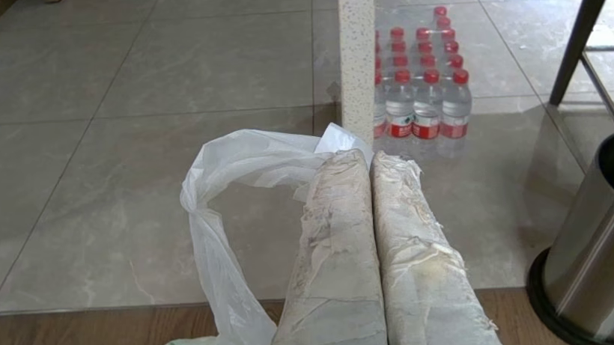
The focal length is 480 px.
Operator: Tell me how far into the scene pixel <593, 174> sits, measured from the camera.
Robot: 26.2 inches
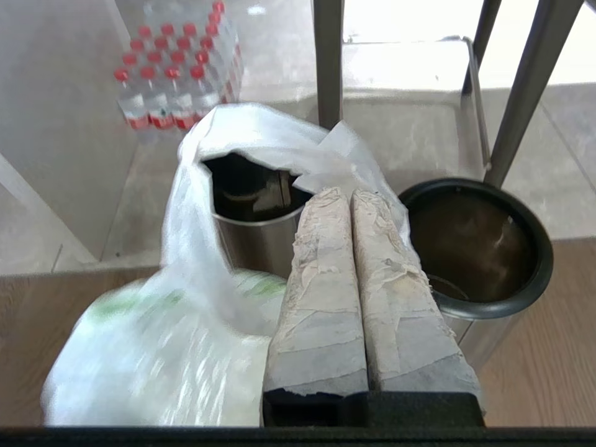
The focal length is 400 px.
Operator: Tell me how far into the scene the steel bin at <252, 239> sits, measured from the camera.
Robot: 22.6 inches
